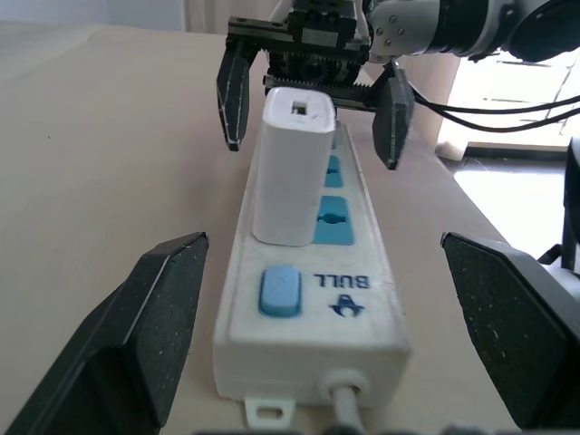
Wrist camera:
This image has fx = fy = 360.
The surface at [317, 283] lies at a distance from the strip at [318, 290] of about 3 millimeters.
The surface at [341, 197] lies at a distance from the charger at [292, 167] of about 51 millimeters.
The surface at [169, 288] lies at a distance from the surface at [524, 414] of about 73 millimeters.
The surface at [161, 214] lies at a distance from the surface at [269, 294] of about 116 millimeters.
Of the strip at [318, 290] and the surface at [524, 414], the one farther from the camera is the strip at [318, 290].
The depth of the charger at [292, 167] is 112 millimeters.
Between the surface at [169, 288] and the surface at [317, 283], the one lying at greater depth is the surface at [317, 283].
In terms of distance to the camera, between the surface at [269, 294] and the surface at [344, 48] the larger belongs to the surface at [344, 48].
